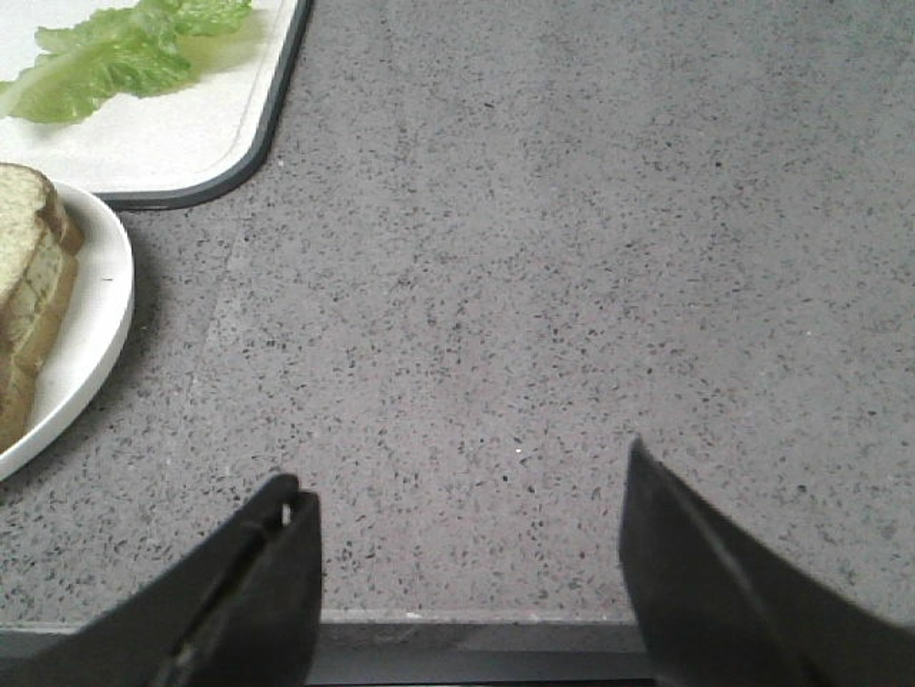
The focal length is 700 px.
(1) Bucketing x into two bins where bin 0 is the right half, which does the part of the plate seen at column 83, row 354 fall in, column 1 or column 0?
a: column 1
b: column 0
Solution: a
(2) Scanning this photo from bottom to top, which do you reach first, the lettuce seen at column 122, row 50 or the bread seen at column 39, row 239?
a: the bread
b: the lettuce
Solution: a
